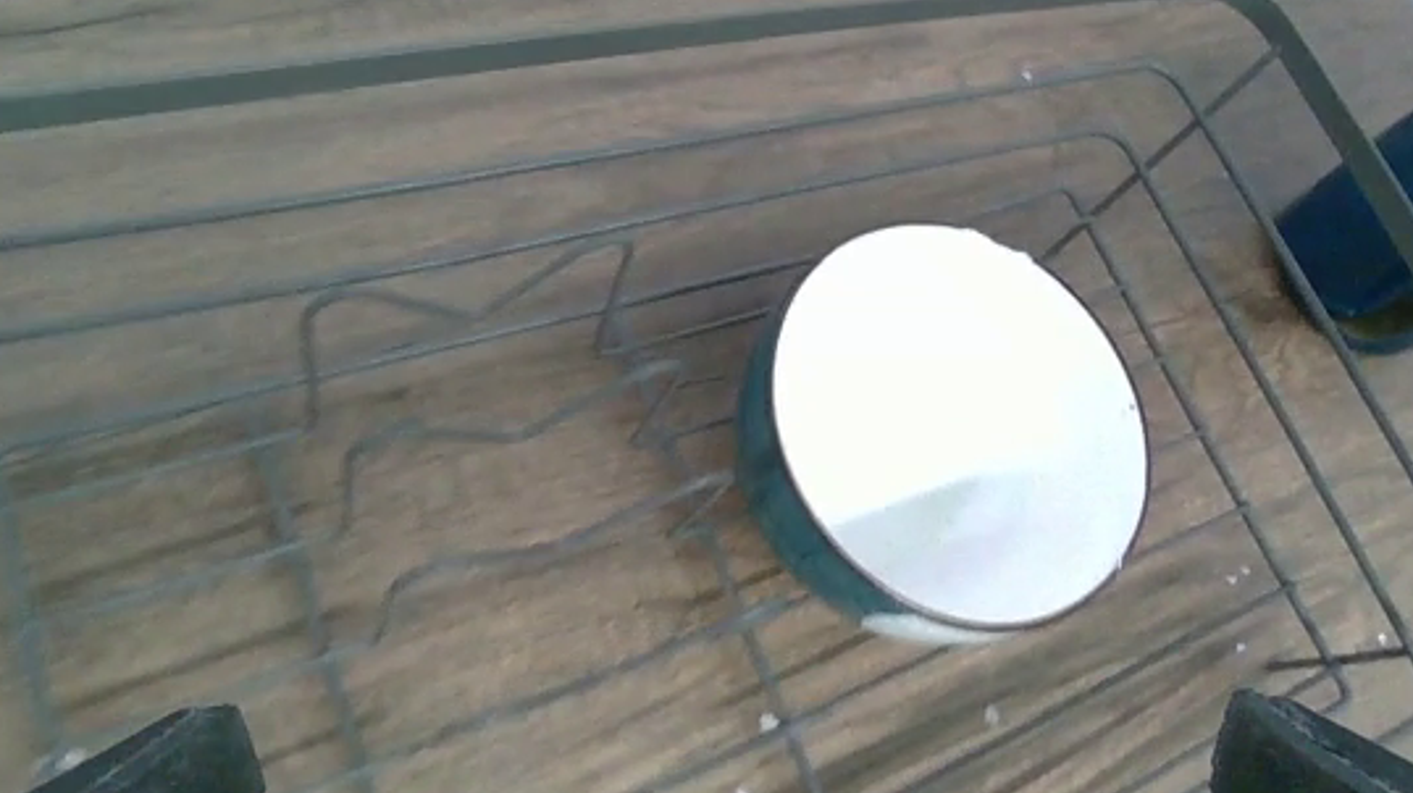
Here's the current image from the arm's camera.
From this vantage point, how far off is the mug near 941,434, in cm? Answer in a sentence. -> The mug near 941,434 is at a depth of 30.0 cm.
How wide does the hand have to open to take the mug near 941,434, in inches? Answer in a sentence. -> In reality, the mug near 941,434 is 4.3 in wide.
